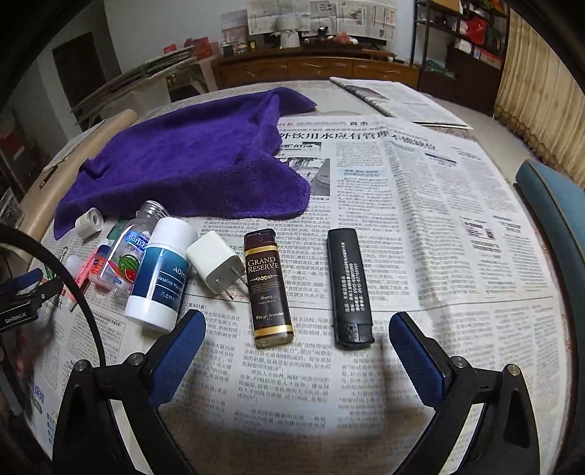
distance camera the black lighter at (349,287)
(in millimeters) About 130 millimetres.
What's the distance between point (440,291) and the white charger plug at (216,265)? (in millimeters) About 147 millimetres.
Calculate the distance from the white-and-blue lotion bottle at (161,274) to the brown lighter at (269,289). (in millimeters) About 69 millimetres.
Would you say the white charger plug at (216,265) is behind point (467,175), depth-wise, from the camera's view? No.
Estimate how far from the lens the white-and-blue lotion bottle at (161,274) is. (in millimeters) About 120 millimetres.
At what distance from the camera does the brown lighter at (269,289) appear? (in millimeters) About 134 millimetres.
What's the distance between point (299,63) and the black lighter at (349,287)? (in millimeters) About 2074 millimetres.
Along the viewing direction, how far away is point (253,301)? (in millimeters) About 131 millimetres.
